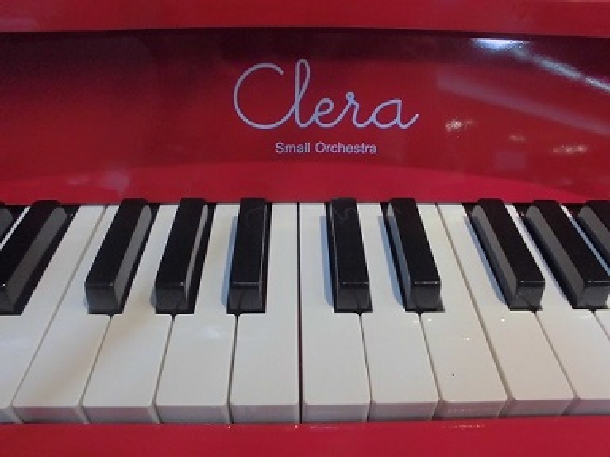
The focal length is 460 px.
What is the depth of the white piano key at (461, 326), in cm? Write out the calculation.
Edge pixels: (434, 205), (466, 417)
Actual span ≈ 9.4 cm
Span in pixels = √((466 - 434)² + (417 - 205)²) = 214 px
Distance from the camera = focal length · actual span / span in pixels = 460 · 9.4 / 214 = 20.2 cm
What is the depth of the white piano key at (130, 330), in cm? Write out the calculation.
Edge pixels: (161, 205), (132, 421)
Actual span ≈ 9.3 cm
Span in pixels = √((161 - 132)² + (421 - 205)²) = 218 px
Distance from the camera = focal length · actual span / span in pixels = 460 · 9.3 / 218 = 19.6 cm
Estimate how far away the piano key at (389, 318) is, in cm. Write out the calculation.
Edge pixels: (379, 206), (398, 418)
Actual span ≈ 9.3 cm
Span in pixels = √((398 - 379)² + (418 - 206)²) = 213 px
Distance from the camera = focal length · actual span / span in pixels = 460 · 9.3 / 213 = 20.1 cm
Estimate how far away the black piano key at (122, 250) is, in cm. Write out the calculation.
Edge pixels: (136, 199), (96, 314)
Actual span ≈ 5.3 cm
Span in pixels = √((136 - 96)² + (314 - 199)²) = 122 px
Distance from the camera = focal length · actual span / span in pixels = 460 · 5.3 / 122 = 20.0 cm
